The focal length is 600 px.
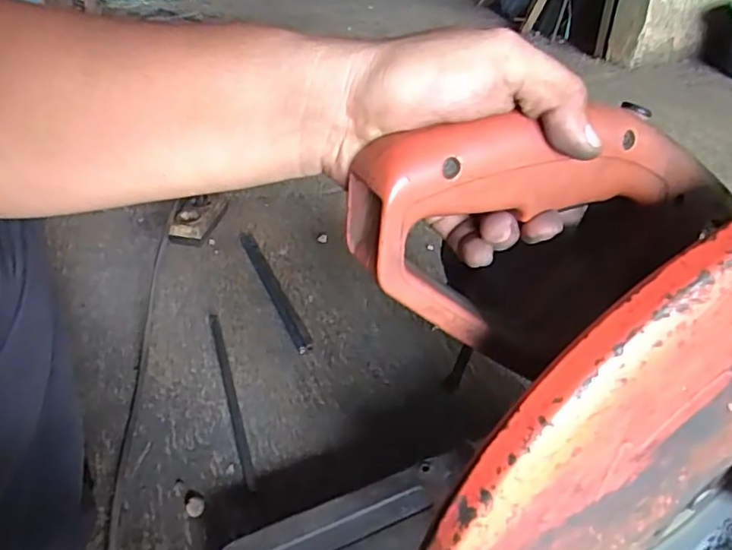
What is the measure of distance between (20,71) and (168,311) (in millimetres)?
683

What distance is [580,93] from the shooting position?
0.234 meters

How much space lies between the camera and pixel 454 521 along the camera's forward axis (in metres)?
0.241

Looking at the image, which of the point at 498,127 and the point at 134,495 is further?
the point at 134,495

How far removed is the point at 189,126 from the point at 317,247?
0.770 metres

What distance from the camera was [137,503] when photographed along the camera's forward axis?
2.141 feet

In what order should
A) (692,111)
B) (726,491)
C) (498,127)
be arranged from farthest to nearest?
(692,111) > (726,491) > (498,127)

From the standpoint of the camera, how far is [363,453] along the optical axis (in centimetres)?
68.3

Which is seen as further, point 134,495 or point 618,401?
point 134,495

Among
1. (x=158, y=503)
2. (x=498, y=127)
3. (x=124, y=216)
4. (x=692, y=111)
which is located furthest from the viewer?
(x=692, y=111)

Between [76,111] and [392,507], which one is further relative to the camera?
[392,507]

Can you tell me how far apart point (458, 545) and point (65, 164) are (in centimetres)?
22.8

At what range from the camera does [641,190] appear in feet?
0.962

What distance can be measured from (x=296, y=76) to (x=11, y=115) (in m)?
0.122

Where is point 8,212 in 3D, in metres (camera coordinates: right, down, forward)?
(-0.171, -0.030, 0.287)

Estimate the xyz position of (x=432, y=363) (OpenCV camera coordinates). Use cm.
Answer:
(9.0, 12.0, 81.2)

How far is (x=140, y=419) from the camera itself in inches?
29.18

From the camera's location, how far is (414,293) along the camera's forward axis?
25.9 centimetres

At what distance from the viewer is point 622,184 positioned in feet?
0.940

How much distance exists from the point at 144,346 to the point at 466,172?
2.322 feet

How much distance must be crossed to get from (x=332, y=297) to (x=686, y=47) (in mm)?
1512

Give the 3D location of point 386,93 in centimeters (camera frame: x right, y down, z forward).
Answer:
(0.8, -6.9, 22.8)

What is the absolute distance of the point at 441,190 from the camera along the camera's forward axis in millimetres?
235
